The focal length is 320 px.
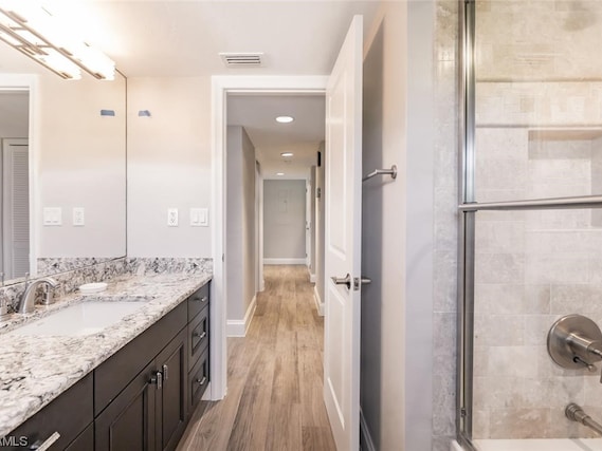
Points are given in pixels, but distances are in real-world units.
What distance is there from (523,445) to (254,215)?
384 cm

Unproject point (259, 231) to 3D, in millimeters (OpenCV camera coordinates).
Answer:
(-699, 107, 5322)

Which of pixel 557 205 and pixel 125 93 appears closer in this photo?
pixel 557 205

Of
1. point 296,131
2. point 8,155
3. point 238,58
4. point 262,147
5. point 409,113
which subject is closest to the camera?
point 409,113

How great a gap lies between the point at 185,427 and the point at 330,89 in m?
2.07

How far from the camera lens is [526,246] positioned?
3.89 feet

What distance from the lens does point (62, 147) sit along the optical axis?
5.36ft

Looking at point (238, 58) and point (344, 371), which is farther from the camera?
point (238, 58)

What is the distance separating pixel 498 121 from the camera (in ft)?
3.77

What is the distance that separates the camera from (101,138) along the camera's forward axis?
1.94 metres

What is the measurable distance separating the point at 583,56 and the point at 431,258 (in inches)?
34.3

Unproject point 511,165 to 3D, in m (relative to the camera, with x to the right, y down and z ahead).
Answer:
(0.77, -0.22, 1.16)

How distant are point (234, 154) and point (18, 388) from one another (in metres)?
2.93

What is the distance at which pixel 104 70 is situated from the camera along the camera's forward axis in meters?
1.73

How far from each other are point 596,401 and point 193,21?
92.5 inches

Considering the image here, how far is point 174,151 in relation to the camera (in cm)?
214

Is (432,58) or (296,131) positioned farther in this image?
(296,131)

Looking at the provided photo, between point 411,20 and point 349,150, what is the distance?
524 millimetres

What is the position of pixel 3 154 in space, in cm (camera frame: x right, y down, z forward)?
(-122, -29, 127)

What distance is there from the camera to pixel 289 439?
177cm

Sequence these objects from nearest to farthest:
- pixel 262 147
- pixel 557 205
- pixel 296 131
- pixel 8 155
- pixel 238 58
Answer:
1. pixel 557 205
2. pixel 8 155
3. pixel 238 58
4. pixel 296 131
5. pixel 262 147

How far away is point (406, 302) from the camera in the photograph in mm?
1117

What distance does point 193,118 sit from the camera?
6.99ft
